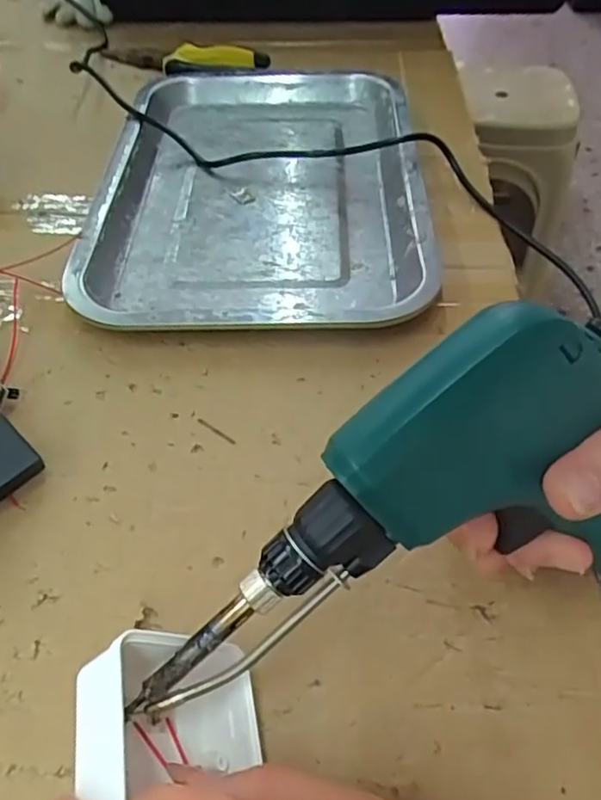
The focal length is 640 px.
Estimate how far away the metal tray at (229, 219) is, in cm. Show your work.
Edge pixels: (65, 266), (440, 266)
Actual size ≈ 25.2 cm
Apparent size = 440 − 65 = 375 px
Distance = focal length × actual size ÷ apparent size = 640 × 25.2 ÷ 375 = 43.0 cm
